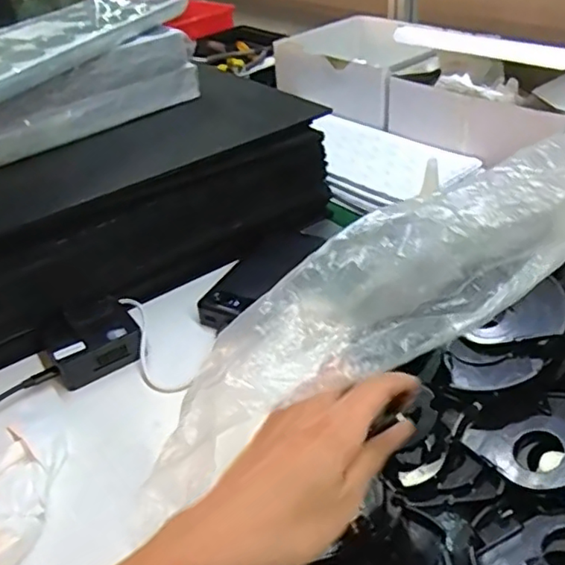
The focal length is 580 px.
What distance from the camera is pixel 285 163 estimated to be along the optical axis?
0.627 metres

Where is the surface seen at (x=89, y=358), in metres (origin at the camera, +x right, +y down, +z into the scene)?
(-0.168, 0.066, 0.500)

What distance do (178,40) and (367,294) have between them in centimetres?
43.9

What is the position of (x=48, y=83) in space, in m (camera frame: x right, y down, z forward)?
(-0.230, -0.195, 0.558)

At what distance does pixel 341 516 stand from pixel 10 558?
0.233 meters

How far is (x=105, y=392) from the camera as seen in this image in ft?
1.653

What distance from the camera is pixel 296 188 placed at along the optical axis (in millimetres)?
648

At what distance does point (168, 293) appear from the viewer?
61.2 centimetres

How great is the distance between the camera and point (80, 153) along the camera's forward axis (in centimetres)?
61.4

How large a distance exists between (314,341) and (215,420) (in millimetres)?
73

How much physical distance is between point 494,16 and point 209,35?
97.3 centimetres

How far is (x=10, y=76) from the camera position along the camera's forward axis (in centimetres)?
49.3

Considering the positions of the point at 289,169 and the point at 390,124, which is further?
the point at 390,124

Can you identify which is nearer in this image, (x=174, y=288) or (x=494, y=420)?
(x=494, y=420)

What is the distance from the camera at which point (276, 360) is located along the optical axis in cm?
33.4

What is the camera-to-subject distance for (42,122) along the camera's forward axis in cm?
58.7

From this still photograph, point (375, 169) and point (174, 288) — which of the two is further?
point (375, 169)

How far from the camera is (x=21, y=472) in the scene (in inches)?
16.42

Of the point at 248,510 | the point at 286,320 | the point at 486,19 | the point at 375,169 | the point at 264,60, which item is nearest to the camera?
the point at 248,510

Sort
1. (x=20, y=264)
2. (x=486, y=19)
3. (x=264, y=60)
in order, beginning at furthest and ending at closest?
(x=486, y=19) → (x=264, y=60) → (x=20, y=264)

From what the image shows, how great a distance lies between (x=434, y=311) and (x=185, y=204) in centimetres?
31.4

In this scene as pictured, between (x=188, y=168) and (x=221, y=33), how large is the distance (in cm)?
87.2

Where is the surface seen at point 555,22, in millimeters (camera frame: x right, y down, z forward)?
(779, -743, 1690)
